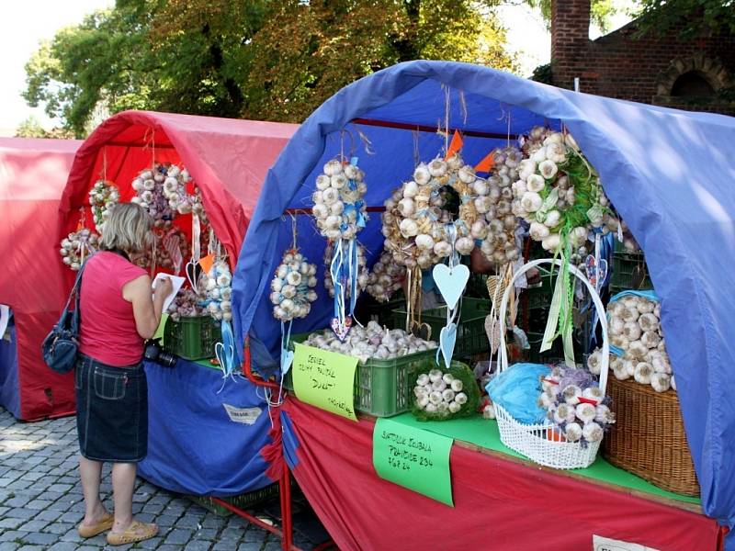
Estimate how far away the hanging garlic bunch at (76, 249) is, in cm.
493.8
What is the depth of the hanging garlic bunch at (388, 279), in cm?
431.2
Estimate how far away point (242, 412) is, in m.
3.799
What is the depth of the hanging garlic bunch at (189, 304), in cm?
434.4
